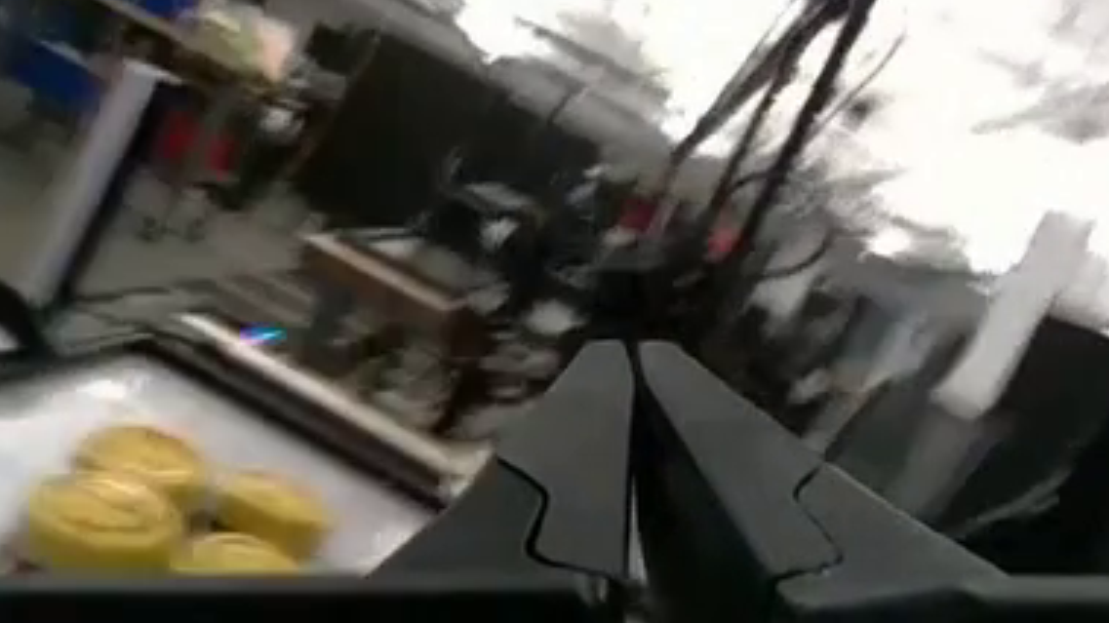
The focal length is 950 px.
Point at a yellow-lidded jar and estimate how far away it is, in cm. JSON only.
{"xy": [106, 525], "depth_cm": 29.9}
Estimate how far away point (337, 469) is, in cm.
75.3
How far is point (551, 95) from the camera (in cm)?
491.6
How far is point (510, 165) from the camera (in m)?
4.20
